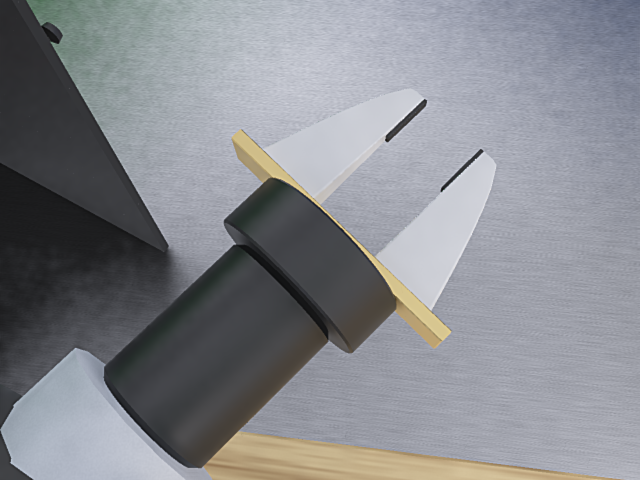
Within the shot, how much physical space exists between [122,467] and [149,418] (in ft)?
0.07

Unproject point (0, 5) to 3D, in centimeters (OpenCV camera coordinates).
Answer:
(-34.1, -25.1, 84.1)

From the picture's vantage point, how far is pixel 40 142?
1214 millimetres

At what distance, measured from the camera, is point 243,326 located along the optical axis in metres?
0.29

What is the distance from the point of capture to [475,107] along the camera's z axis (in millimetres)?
1466

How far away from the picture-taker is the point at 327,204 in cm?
140.1

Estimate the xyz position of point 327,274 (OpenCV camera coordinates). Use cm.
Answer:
(0.3, 1.2, 28.4)

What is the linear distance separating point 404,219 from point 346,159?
3.479ft

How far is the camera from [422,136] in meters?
1.45

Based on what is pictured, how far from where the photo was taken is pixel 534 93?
4.823 feet

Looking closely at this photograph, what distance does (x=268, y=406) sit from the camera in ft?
4.11

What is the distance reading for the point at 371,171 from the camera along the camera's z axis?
1.42 m

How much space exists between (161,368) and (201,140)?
4.028ft

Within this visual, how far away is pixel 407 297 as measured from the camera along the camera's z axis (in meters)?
0.30

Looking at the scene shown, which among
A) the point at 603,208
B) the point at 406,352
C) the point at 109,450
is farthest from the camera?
the point at 603,208

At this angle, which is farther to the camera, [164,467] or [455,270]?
[455,270]

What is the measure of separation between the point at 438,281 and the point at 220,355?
90mm

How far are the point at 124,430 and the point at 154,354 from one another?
0.03 meters

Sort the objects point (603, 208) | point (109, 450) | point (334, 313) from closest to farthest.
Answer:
point (109, 450) → point (334, 313) → point (603, 208)

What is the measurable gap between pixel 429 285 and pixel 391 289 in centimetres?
1.6

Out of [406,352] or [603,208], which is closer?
[406,352]

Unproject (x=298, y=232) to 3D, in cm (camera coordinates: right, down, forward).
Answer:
(-0.8, -0.3, 28.6)

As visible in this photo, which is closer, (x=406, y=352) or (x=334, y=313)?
(x=334, y=313)
